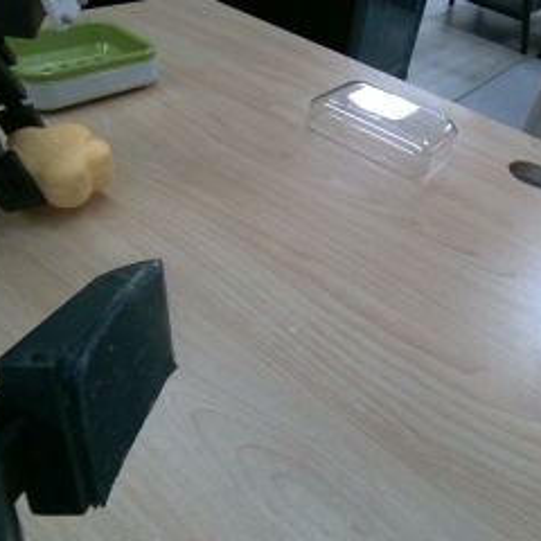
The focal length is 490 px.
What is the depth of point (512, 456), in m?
0.246
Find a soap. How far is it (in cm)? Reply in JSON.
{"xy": [64, 156], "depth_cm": 29.7}
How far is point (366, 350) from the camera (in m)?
0.281
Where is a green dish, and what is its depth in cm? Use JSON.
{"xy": [80, 50], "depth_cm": 47.5}
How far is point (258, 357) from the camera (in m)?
0.265
